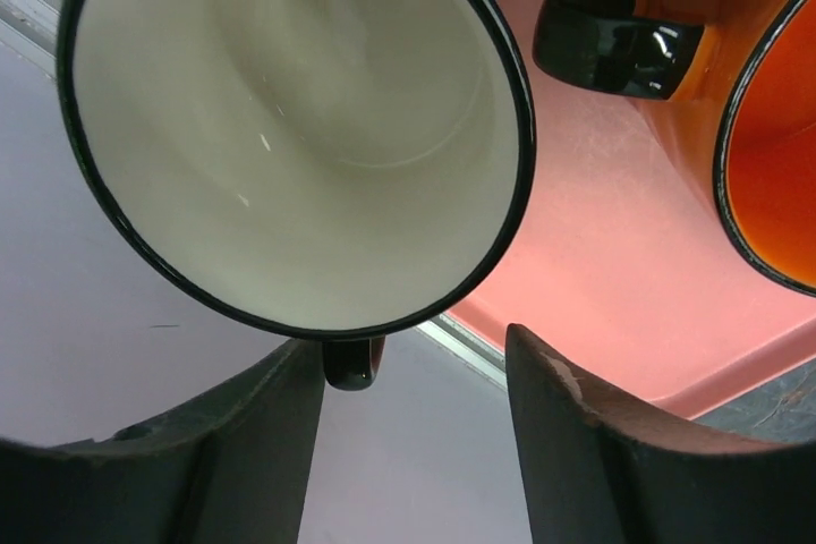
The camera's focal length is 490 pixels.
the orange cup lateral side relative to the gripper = Right
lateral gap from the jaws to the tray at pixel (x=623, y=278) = Right by 0.092 m
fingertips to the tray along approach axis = 0.054 m
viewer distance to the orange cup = 0.089 m
